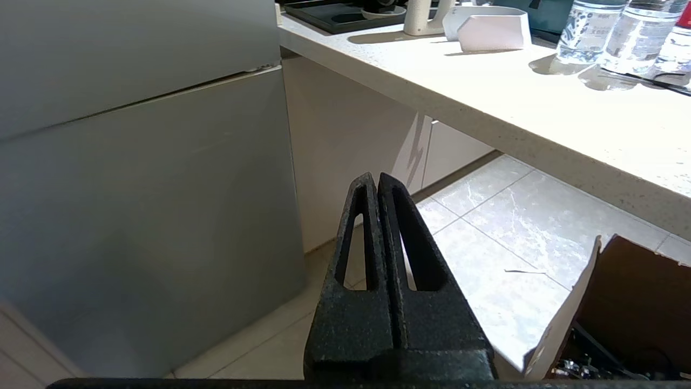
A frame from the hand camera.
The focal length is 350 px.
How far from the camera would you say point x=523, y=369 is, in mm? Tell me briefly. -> That's 1039 millimetres.
